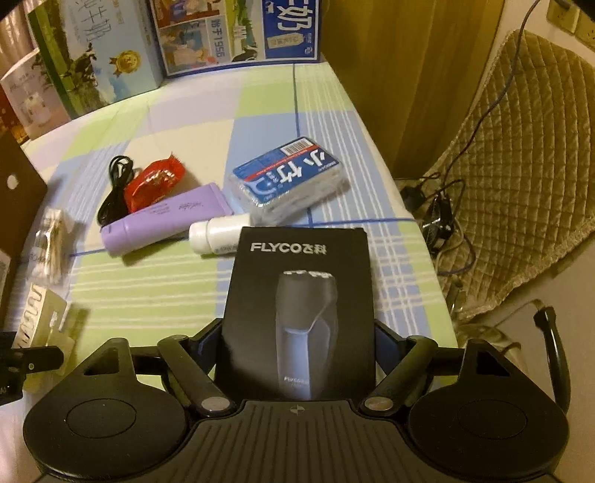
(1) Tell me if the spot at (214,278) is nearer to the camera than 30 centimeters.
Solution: Yes.
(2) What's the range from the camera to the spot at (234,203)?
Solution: 24.0 centimeters.
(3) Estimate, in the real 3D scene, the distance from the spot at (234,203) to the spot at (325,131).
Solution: 14.0 centimeters.
